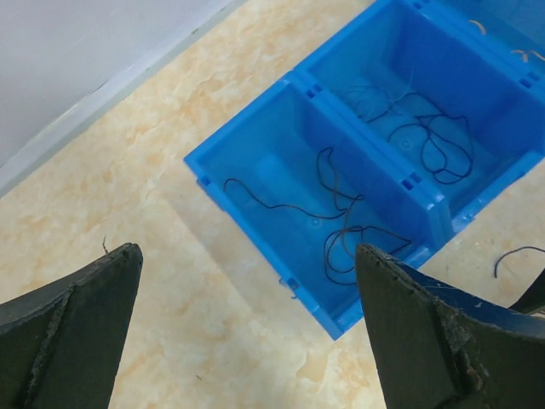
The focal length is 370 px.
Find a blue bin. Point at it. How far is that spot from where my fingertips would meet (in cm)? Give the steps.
Where the fingertips would meet: at (246, 252), depth ~ 14.9 cm
Blue bin: at (261, 165), depth ~ 48.8 cm
Ahead = object depth - fingertip depth = 48.8 - 14.9 = 33.9 cm
Right of the fingertips ~ 2.1 cm
Down from the fingertips ~ -7.1 cm
Distance = sqrt(ahead**2 + right**2 + down**2) = sqrt(33.9**2 + 2.1**2 + (-7.1)**2) = 34.7 cm
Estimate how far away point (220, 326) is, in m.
0.447
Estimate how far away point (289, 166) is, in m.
0.481
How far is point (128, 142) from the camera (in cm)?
53.8
